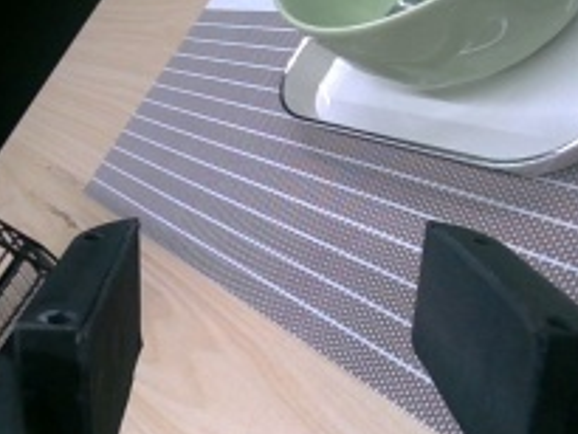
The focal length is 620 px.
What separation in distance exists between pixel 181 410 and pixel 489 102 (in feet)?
0.572

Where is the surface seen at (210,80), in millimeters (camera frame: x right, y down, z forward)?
(-49, -84, 372)

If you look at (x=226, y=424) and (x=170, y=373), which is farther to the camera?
(x=170, y=373)

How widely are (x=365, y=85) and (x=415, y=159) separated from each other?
0.167 feet

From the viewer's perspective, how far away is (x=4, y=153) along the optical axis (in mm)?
533

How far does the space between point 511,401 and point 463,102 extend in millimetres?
182

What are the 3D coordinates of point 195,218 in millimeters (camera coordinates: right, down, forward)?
(-49, 1, 315)

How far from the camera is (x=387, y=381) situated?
211 millimetres

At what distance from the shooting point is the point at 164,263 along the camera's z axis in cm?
31.4

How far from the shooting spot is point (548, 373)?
0.244ft

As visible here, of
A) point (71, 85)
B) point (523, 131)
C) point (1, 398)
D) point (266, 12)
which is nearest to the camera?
point (1, 398)

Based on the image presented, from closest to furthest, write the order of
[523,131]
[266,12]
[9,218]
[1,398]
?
[1,398] < [523,131] < [266,12] < [9,218]

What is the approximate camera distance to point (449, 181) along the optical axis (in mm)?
235

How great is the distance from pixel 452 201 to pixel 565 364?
0.161 meters

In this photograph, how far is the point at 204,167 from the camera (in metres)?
0.332

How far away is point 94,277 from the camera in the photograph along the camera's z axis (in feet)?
0.264

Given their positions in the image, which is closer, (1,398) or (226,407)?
(1,398)

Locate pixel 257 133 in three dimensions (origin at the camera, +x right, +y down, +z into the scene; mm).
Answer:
(-17, -43, 317)

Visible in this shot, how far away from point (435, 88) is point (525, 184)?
0.048 metres

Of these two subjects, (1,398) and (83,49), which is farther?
(83,49)

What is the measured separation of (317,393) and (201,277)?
0.301ft

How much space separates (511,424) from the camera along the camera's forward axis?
80 mm

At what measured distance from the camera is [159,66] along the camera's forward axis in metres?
0.423
